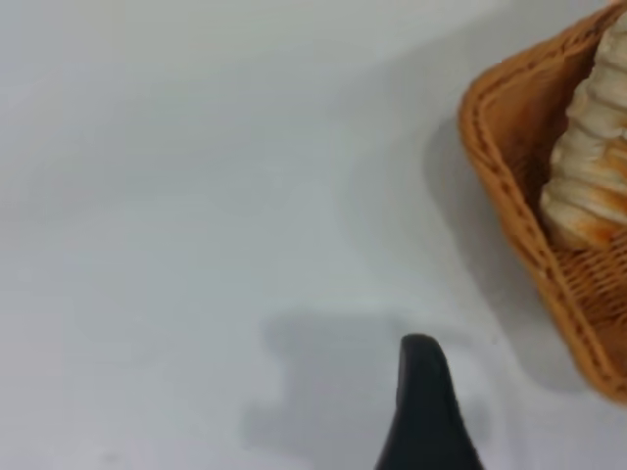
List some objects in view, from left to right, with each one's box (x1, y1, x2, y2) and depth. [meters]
1. brown wicker basket: [459, 2, 627, 403], 0.375 m
2. bread loaf: [540, 14, 627, 250], 0.355 m

